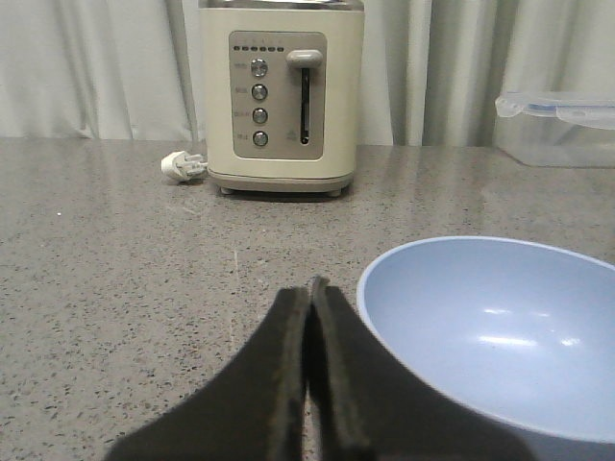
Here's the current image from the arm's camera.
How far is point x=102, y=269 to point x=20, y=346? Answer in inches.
They're about 3.3 in apart.
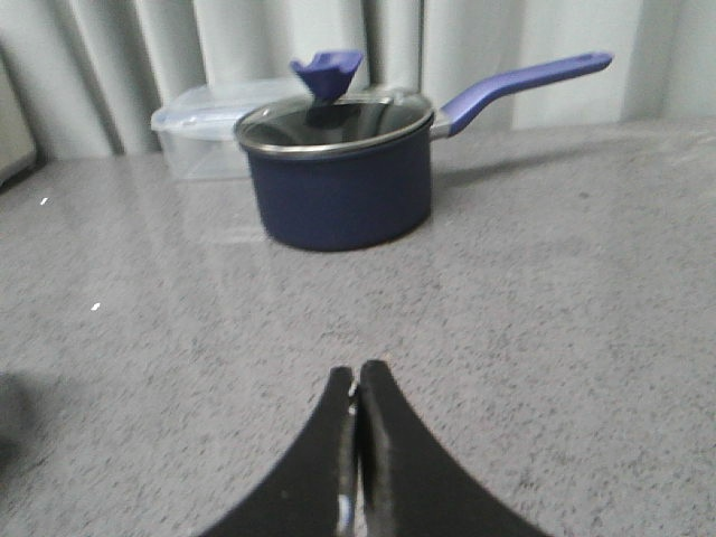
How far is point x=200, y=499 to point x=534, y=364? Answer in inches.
They're about 6.4 in apart.
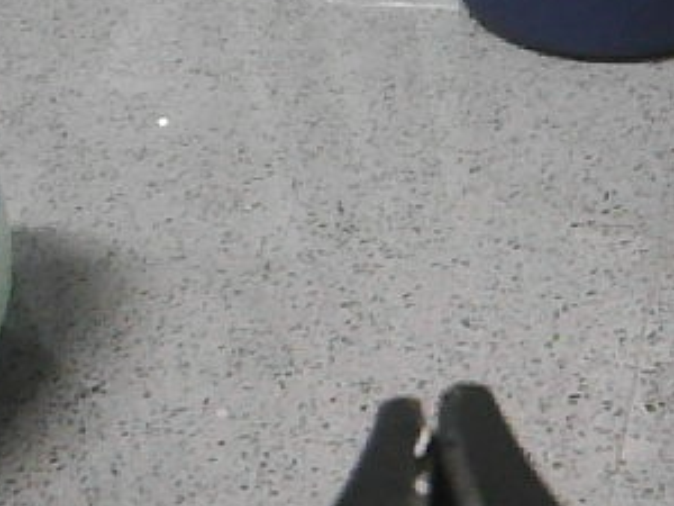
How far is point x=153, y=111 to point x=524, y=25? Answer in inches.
They're about 6.4 in apart.
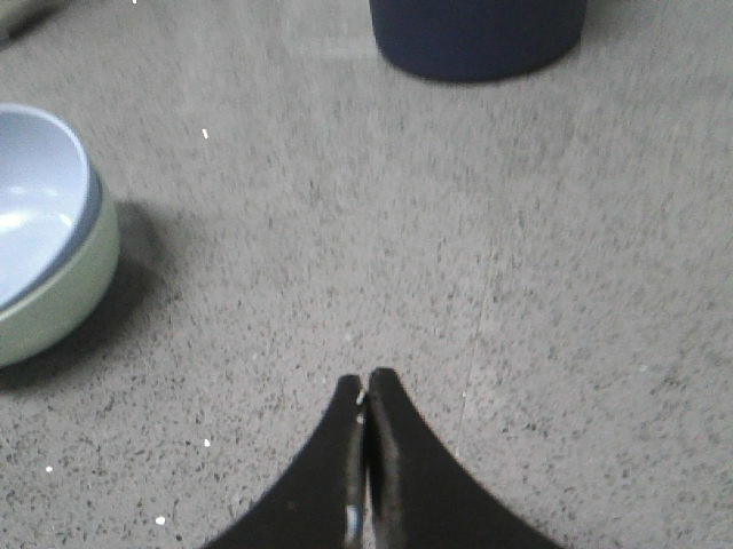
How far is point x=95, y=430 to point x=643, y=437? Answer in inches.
They're about 9.4 in apart.
